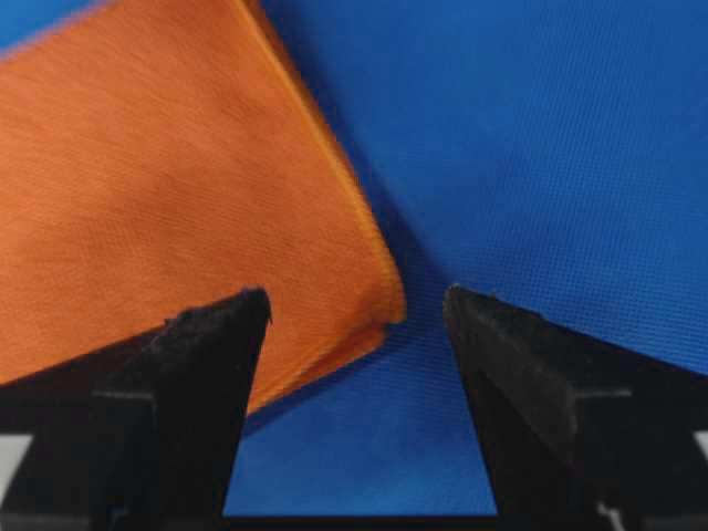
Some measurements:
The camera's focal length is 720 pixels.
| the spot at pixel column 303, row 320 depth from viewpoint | 0.213 metres. |
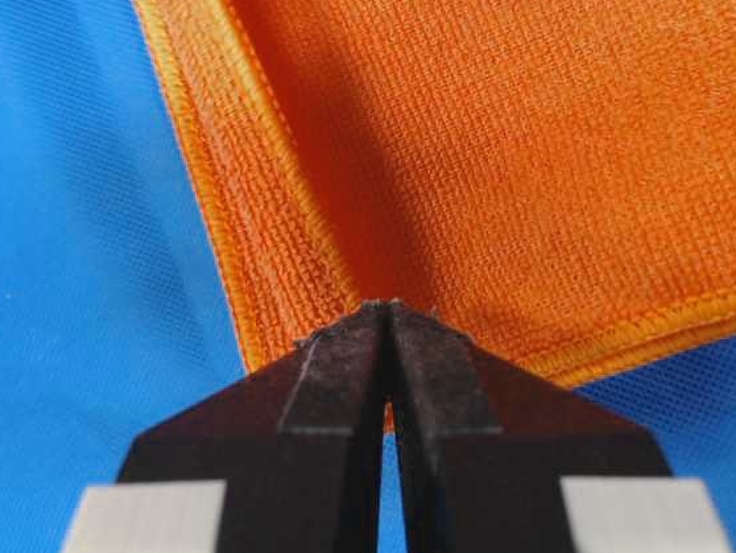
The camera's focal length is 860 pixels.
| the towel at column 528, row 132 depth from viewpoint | 0.179 metres. |
